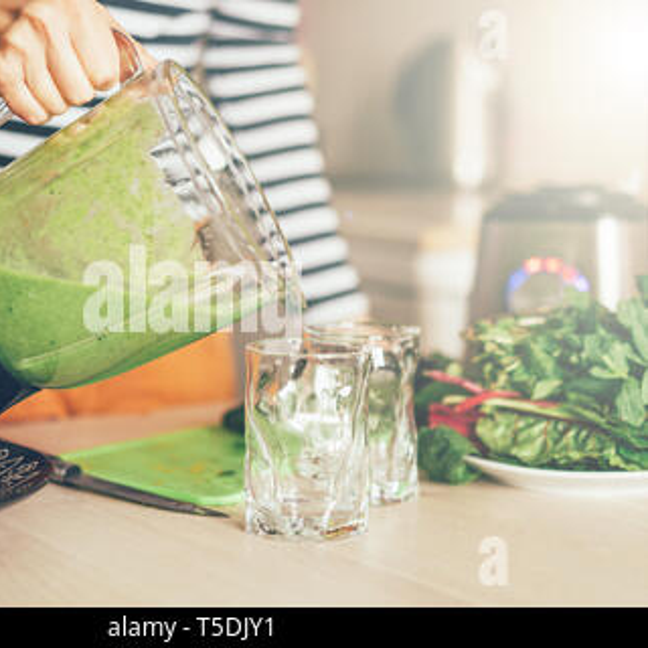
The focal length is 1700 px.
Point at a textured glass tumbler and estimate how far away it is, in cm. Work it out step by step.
Pixel: (306, 440)
Endpoints: (300, 339), (310, 537)
Size in the image = √((310 − 300)² + (537 − 339)²) = 198 px
Physical size ≈ 11.7 cm
Distance = focal length × physical size ÷ size in the image = 1700 × 11.7 ÷ 198 = 100.5 cm
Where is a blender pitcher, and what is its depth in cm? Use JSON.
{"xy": [84, 252], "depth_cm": 94.4}
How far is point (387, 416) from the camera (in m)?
1.098
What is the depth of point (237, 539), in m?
0.996
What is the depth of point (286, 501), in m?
1.001
